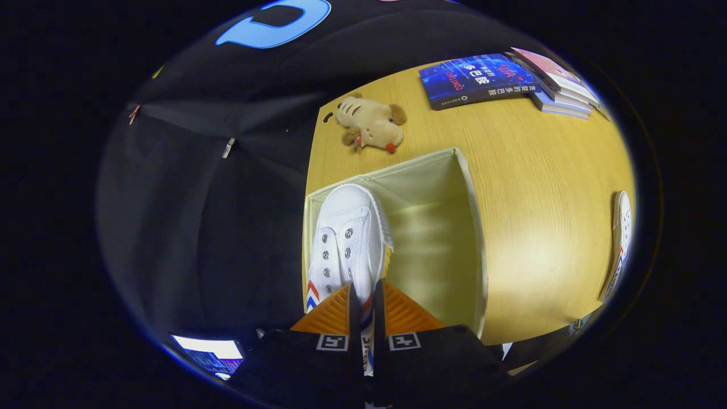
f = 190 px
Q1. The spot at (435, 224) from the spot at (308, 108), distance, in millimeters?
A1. 783 millimeters

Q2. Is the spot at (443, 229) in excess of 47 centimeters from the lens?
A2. No

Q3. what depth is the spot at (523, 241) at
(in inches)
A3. 8 inches

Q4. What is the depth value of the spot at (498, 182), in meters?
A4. 0.26 meters

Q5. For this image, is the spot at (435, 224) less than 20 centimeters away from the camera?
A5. No

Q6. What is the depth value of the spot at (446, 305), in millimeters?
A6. 268 millimeters

